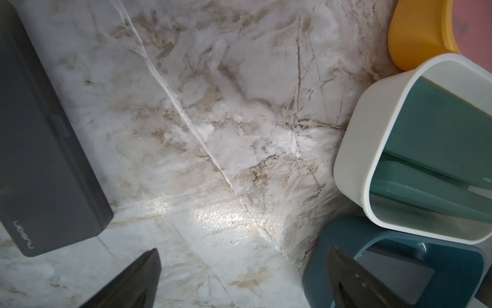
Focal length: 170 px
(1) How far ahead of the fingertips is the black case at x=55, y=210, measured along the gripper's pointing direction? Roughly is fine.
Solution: 0.05 metres.
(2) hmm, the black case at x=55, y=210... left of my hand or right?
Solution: Left.
